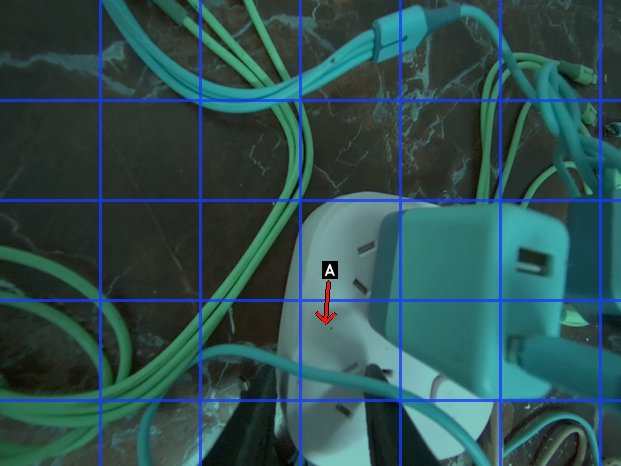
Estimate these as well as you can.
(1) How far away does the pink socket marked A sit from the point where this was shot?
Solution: 94 mm
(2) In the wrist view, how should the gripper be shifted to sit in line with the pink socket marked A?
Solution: right: 3 mm, up: 18 mm
